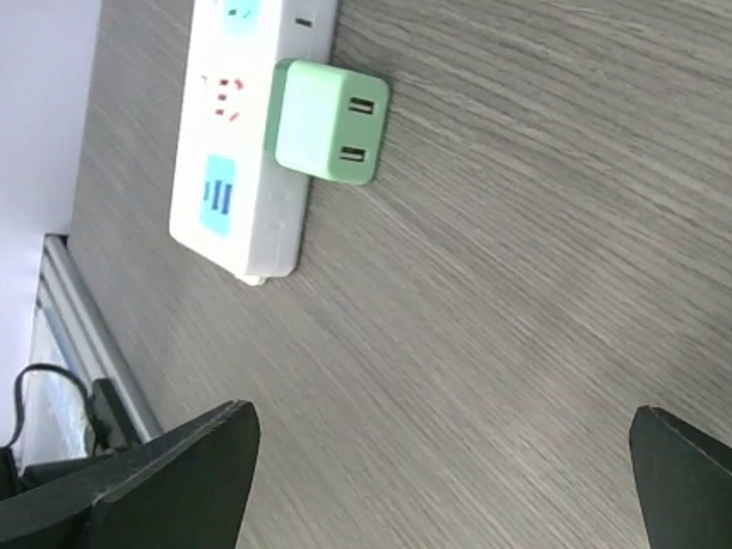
Would you need to slide right to line up with the white power strip?
No

Along the direction of approach, how far does the white power strip lie ahead of the tips?
Approximately 18.7 centimeters.

